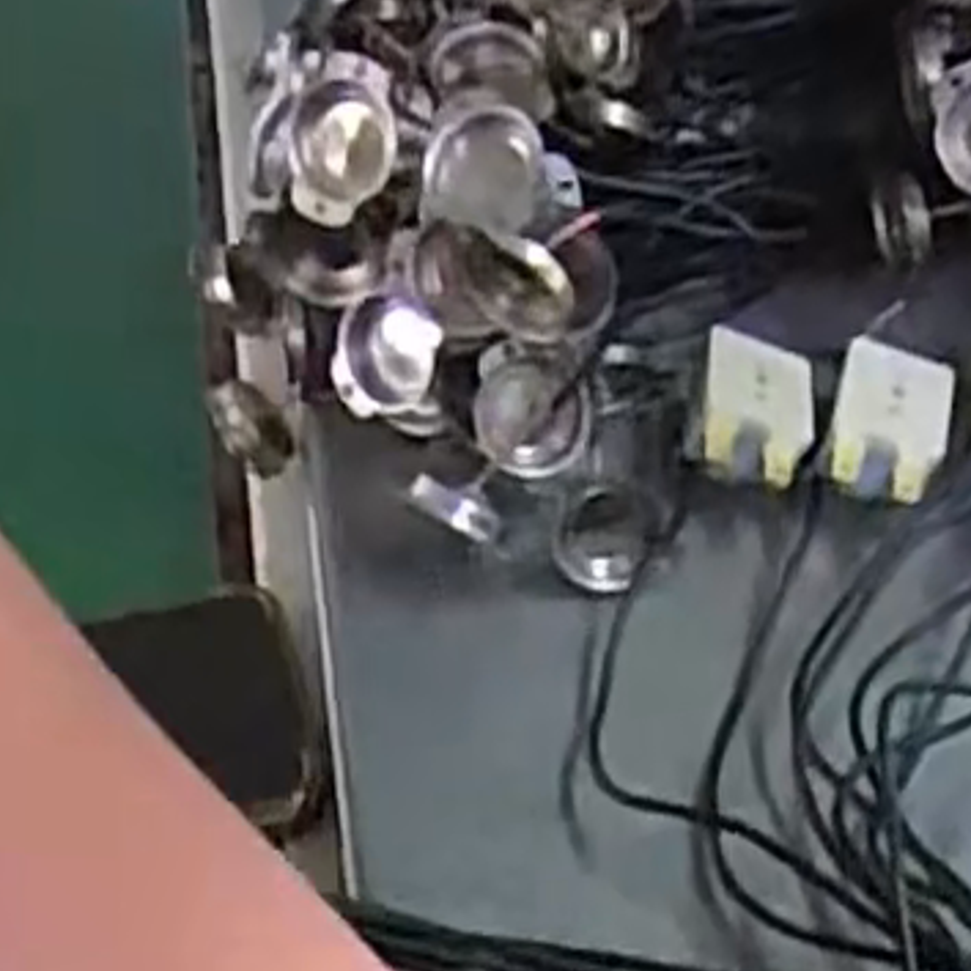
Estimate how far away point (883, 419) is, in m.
0.43
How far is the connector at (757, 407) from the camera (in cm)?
43.3
